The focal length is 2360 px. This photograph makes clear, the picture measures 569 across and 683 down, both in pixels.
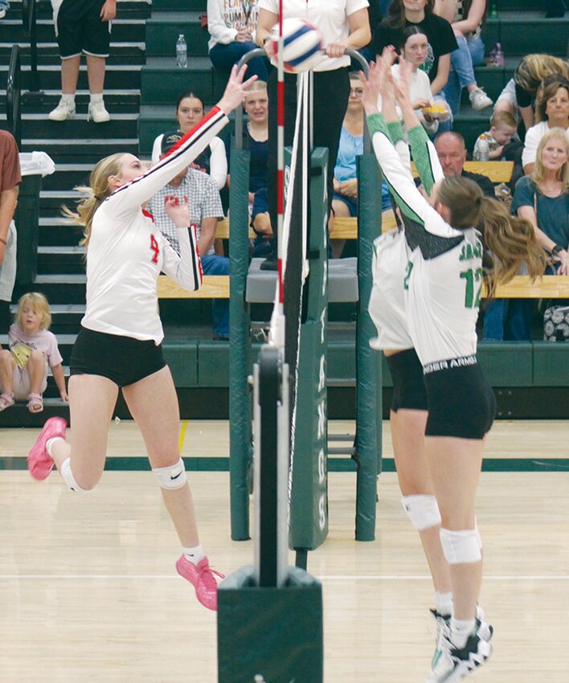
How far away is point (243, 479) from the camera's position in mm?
11177

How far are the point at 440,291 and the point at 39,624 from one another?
2.39 meters

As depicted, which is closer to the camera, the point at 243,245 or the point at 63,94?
the point at 243,245

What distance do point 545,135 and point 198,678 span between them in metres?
8.56

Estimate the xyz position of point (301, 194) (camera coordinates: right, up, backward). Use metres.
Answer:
(0.07, 0.62, -9.91)

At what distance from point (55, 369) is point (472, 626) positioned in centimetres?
842

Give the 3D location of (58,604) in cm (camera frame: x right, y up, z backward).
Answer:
(-90, -105, -940)

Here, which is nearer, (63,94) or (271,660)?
(271,660)

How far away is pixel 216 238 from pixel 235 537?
5.86 m

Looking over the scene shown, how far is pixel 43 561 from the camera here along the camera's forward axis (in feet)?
34.3

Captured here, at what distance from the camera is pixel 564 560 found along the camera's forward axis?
34.3ft

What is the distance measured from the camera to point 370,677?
8037 mm

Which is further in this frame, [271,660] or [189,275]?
[189,275]

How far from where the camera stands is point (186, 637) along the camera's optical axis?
8770 millimetres

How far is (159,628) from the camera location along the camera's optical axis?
8934mm

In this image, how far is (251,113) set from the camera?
16298 millimetres

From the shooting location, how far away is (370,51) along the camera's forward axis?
1820 centimetres

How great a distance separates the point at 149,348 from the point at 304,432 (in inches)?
73.8

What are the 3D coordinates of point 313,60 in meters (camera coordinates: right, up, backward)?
(0.11, 1.09, -9.17)

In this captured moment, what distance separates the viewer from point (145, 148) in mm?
18421

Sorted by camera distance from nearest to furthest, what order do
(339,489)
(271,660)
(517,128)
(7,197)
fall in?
(271,660) < (339,489) < (7,197) < (517,128)

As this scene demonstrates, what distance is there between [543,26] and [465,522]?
45.6ft

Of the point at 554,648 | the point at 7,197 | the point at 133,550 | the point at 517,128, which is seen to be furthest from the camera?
the point at 517,128
